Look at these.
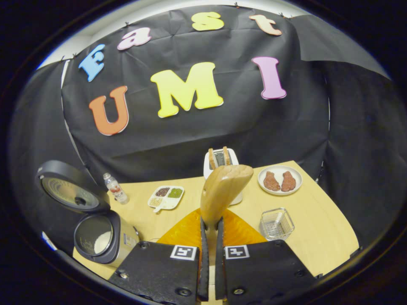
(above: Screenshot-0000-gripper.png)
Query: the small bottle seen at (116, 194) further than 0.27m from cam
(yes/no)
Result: Yes.
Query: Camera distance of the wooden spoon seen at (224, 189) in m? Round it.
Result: 0.09m.
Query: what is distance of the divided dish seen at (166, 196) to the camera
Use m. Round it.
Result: 0.58m.
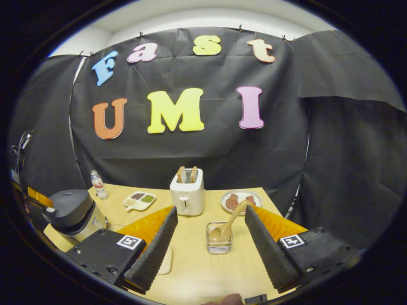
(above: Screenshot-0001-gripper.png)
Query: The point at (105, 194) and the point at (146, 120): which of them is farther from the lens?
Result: The point at (146, 120).
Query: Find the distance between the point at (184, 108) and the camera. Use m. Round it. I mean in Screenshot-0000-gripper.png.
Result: 0.69m.
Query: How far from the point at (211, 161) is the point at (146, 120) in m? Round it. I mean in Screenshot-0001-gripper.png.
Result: 0.50m.
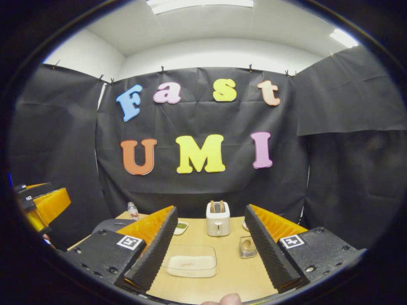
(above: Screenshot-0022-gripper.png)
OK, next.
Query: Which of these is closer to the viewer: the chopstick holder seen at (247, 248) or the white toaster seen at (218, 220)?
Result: The chopstick holder.
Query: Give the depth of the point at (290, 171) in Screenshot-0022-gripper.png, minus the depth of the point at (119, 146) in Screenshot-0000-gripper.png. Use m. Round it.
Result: 0.23m.
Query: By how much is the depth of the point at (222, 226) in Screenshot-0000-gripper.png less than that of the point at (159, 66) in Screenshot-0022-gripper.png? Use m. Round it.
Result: 1.00m.
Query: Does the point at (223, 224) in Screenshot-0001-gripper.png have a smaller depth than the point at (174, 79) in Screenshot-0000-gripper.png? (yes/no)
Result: Yes.
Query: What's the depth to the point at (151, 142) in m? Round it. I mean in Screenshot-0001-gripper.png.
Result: 0.81m.
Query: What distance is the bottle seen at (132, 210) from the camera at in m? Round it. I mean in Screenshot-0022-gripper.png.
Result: 0.65m.
